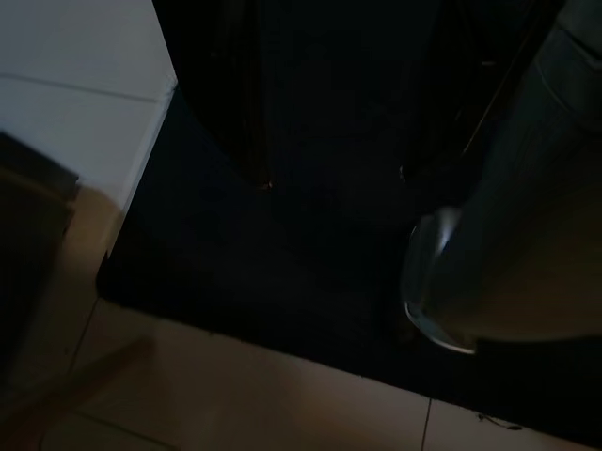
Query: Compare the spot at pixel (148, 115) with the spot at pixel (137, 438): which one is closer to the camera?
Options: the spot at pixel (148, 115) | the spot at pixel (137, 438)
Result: the spot at pixel (137, 438)
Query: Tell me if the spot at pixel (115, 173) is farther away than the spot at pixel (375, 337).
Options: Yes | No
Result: Yes
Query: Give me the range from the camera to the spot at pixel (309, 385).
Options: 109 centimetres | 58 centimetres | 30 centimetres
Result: 58 centimetres
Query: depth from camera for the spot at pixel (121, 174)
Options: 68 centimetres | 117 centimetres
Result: 68 centimetres
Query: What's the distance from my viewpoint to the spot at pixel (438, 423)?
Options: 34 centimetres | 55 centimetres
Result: 55 centimetres
